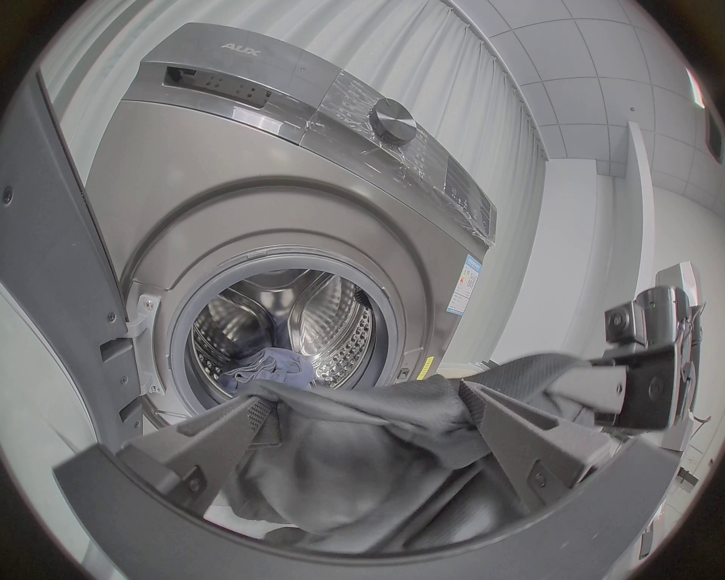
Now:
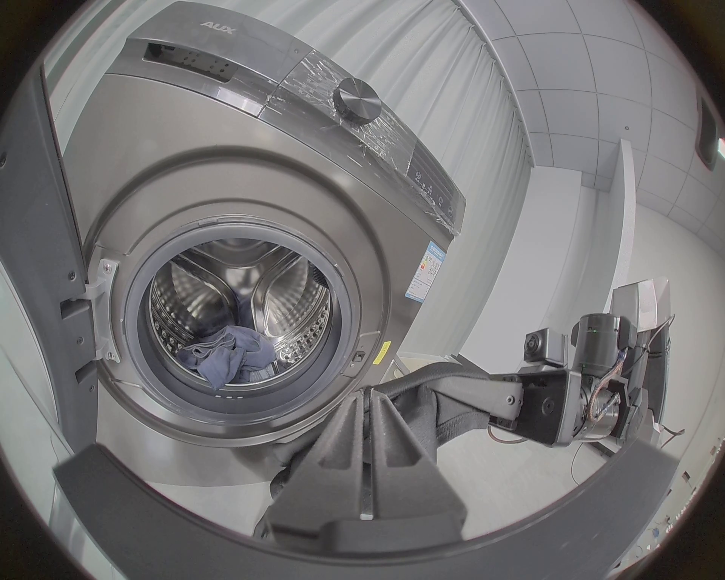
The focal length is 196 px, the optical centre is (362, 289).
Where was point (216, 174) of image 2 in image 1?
[260, 204]
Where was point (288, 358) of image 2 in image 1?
[325, 376]
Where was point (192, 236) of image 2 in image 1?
[241, 269]
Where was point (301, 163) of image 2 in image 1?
[346, 189]
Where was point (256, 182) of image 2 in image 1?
[302, 211]
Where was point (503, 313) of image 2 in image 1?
[532, 314]
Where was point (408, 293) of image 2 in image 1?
[449, 308]
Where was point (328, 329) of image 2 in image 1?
[371, 348]
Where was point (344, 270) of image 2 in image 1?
[389, 292]
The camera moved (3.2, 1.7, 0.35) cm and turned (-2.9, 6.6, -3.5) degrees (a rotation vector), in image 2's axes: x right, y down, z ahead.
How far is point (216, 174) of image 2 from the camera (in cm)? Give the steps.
In image 1: (260, 204)
Lens distortion: too large to triangulate
Depth by eye ~ 14.6 cm
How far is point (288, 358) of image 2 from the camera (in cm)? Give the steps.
In image 1: (325, 376)
Lens distortion: small
Without the rotation = (325, 376) rotated by (2.9, -6.6, 3.5) degrees = (297, 364)
Parallax in x = 297 - 288 = 9 px, too small to triangulate
Depth by eye ~ 53.8 cm
